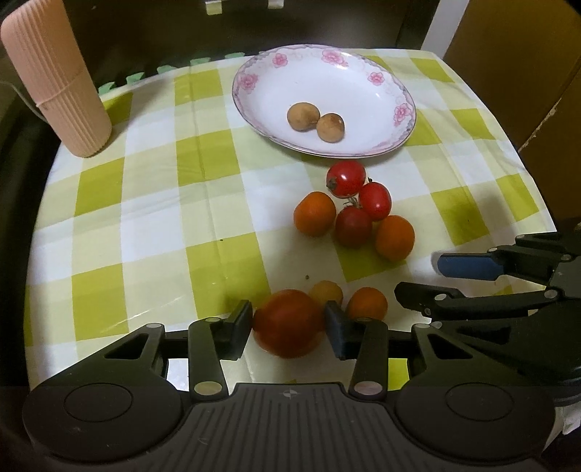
Which sits in front relative to the camera, the point at x=326, y=290 or the point at x=420, y=125?
A: the point at x=326, y=290 B: the point at x=420, y=125
A
Camera distance of the point at x=446, y=372?
A: 60 mm B: 31 mm C: 8 mm D: 16 mm
A
Where along the depth axis is the point at x=78, y=330, counting from the camera?
A: 159 mm B: 269 mm
A
